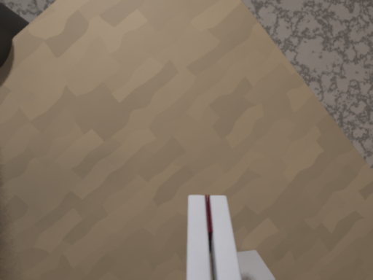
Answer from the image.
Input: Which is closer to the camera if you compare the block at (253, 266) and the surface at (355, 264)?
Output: The block at (253, 266).
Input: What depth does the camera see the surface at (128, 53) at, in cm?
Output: 20.8 cm.
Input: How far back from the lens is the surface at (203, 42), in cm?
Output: 21.3 cm.
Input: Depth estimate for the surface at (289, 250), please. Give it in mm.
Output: 238 mm.
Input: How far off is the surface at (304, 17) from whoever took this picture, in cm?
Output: 92.7 cm.
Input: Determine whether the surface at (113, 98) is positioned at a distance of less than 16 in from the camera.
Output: Yep.
